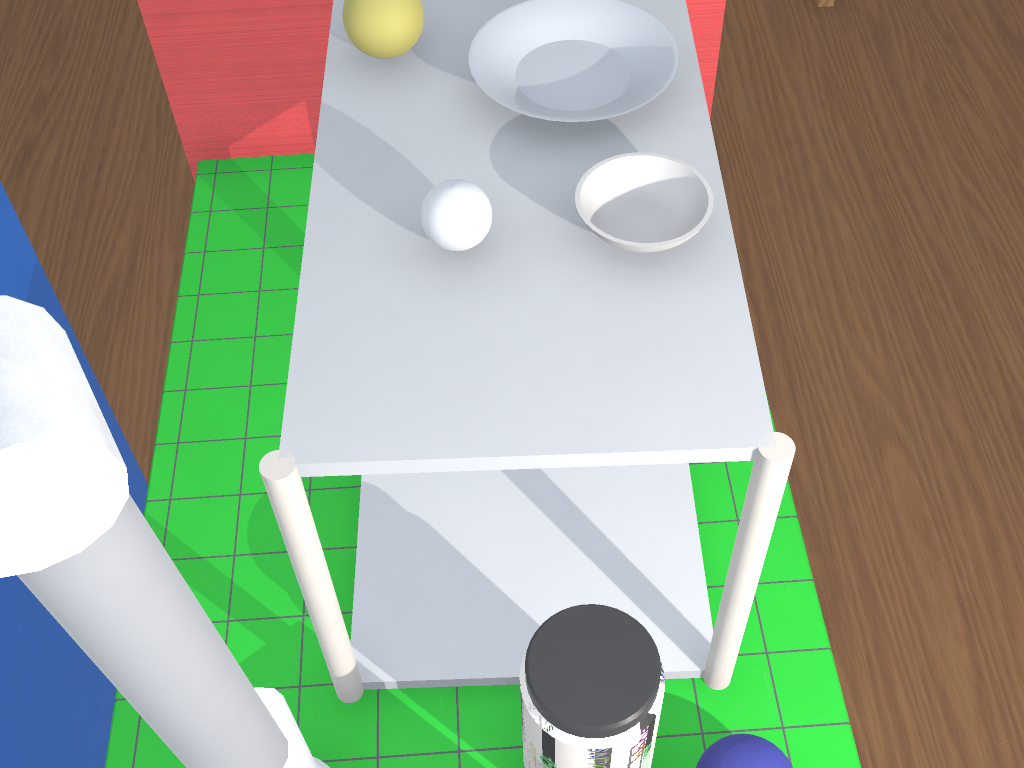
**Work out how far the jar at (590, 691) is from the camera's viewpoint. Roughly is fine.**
676 millimeters.

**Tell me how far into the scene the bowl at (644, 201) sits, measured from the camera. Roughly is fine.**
728 millimeters.

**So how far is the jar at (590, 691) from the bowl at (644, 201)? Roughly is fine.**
298 millimeters.

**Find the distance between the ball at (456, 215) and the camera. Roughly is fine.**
679 millimeters.

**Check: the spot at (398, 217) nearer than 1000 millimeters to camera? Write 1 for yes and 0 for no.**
1

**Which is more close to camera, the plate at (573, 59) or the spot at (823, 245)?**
The plate at (573, 59).

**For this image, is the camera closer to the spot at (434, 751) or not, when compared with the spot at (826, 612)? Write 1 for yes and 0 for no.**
1

